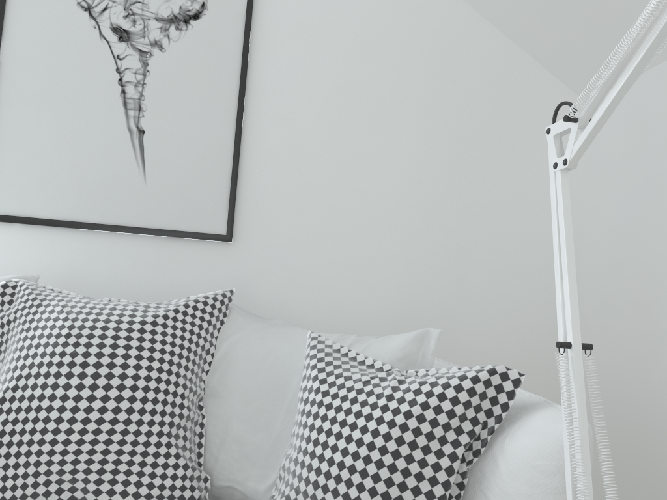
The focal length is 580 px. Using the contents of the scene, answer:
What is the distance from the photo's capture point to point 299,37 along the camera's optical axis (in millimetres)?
1821

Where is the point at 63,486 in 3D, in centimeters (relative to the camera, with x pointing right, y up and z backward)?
(-50, -44, -106)

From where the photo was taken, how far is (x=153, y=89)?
173cm

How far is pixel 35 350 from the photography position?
117cm

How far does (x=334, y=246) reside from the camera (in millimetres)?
1803

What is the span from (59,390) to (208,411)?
301 millimetres

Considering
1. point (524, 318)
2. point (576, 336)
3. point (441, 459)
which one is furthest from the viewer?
point (524, 318)

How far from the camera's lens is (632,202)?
1.70m

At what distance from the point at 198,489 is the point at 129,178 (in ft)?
3.10

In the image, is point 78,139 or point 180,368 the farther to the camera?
point 78,139

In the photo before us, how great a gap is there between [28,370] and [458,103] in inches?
57.4

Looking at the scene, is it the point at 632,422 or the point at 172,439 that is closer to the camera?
the point at 172,439

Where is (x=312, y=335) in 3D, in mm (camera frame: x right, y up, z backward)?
(-43, -175, -1180)

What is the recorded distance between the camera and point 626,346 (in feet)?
5.48

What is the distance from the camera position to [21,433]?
1062 mm

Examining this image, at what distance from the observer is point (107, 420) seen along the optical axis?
3.57ft

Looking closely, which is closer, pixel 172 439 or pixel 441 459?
pixel 441 459

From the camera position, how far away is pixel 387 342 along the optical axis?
123 centimetres

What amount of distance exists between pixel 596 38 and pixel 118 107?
1426 mm

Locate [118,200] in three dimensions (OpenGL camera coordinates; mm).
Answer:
(-630, 144, -1692)

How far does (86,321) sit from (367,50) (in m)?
1.20

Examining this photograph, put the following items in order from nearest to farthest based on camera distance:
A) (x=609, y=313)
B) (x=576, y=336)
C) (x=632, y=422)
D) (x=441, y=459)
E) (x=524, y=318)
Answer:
1. (x=576, y=336)
2. (x=441, y=459)
3. (x=632, y=422)
4. (x=609, y=313)
5. (x=524, y=318)

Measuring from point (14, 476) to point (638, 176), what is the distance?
5.64 feet
